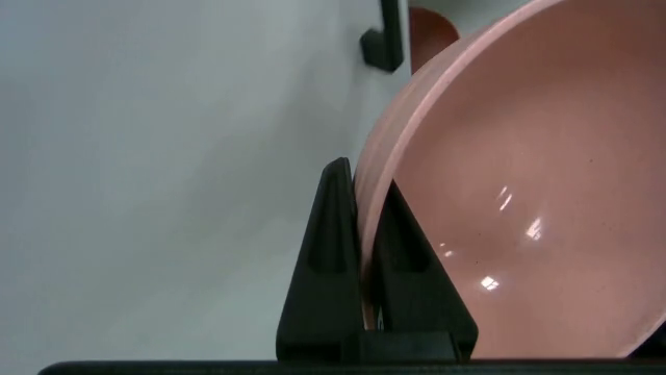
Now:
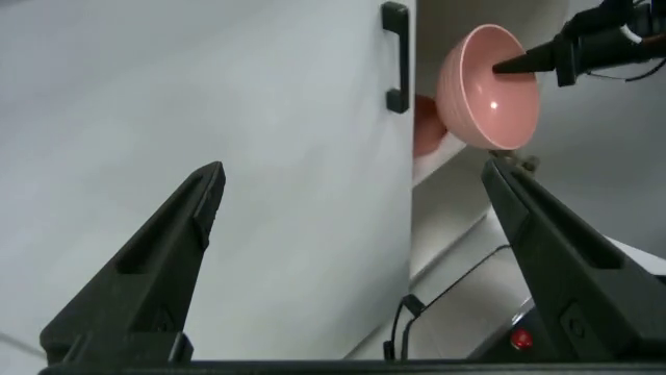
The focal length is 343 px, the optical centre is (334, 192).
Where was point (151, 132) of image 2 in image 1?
out of view
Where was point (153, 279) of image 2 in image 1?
on the gripper
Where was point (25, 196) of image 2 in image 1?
out of view
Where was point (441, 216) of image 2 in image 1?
hidden
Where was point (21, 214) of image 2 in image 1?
out of view
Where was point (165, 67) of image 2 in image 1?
out of view
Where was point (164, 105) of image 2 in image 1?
out of view
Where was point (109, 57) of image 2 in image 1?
out of view
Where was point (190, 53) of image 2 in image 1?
out of view
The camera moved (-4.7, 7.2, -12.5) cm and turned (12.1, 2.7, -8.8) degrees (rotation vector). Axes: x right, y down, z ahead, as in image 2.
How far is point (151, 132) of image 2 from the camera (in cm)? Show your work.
In image 1: out of view, so can't triangulate
Depth ≈ 19.9 cm
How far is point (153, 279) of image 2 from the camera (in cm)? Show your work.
In image 1: it moves with the camera, so can't triangulate
Depth ≈ 7.9 cm
